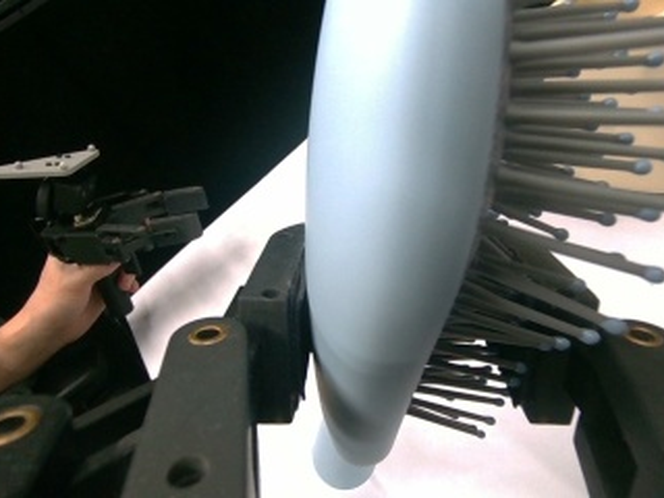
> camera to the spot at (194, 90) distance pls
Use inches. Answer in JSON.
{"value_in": 44.6}
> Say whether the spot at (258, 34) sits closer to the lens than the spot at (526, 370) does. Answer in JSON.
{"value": false}
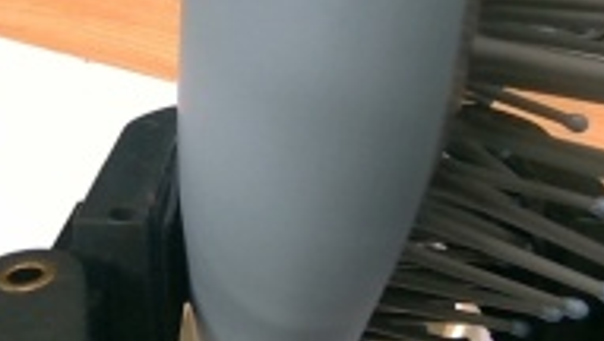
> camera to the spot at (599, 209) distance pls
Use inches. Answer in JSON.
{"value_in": 3.0}
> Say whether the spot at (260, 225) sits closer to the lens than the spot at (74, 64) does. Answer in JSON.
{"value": true}
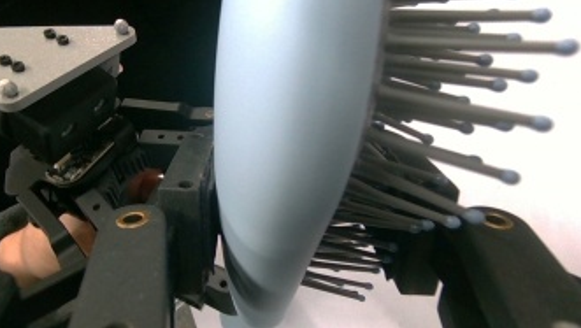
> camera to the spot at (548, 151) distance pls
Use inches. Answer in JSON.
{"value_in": 8.9}
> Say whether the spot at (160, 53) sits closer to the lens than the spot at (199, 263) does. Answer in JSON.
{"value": false}
